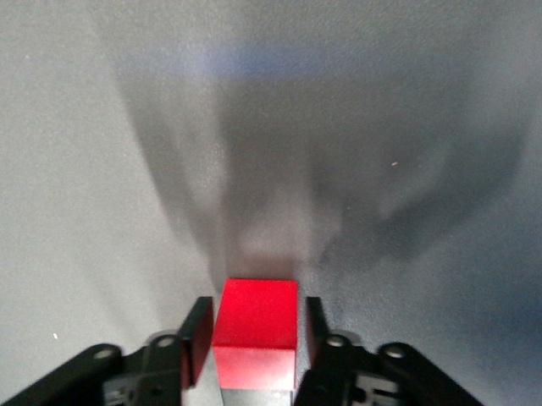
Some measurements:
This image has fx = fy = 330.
Would you mind estimating how wide the red cube at <255, 326> is? Report lengths in cm. Round it. Tell me briefly.
The red cube at <255, 326>: about 3cm.
